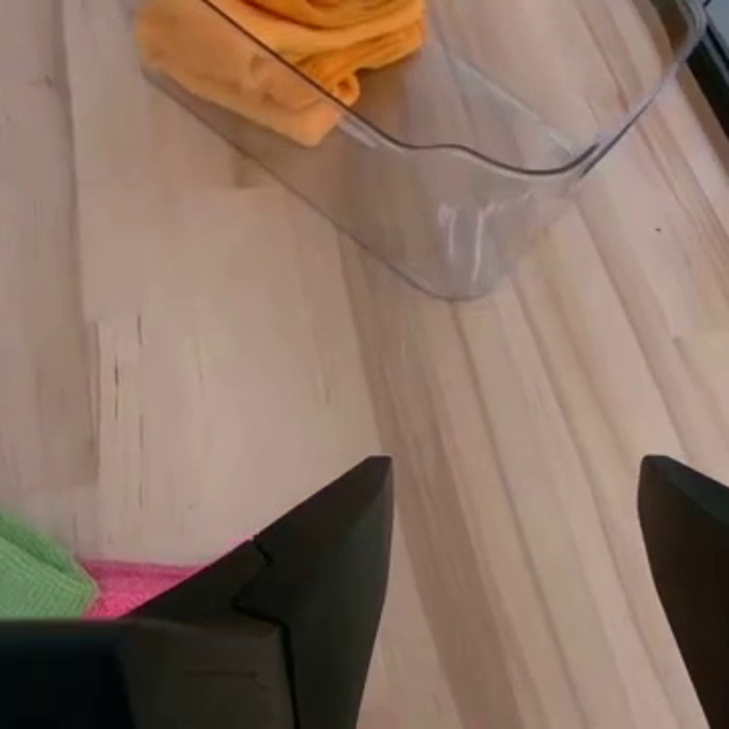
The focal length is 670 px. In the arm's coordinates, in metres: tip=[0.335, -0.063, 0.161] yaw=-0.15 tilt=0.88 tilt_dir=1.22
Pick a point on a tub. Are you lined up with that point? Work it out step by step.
Tub: pixel (470, 183)
Going straight down, the gripper lands at: (389, 623)
Offset right in the image ≈ 0.030 m
Offset up in the image ≈ 0.228 m
Image right, in the arm's axes = (cos(yaw), sin(yaw)) = (cos(-0.15), sin(-0.15)) = (0.989, -0.149)
Image up, in the arm's axes = (-sin(yaw), cos(yaw)) = (0.149, 0.989)
Move = offset right * image right + offset up * image up = 0.030 * (0.989, -0.149) + 0.228 * (0.149, 0.989) = (0.064, 0.221) m
New position = tip + move = (0.335, -0.063) + (0.064, 0.221) = (0.399, 0.158) m
Length of the move = sqrt(0.064^2 + 0.221^2) = 0.230 m
Lined up (within 0.02 m)? 0.230 >= 0.02, so no
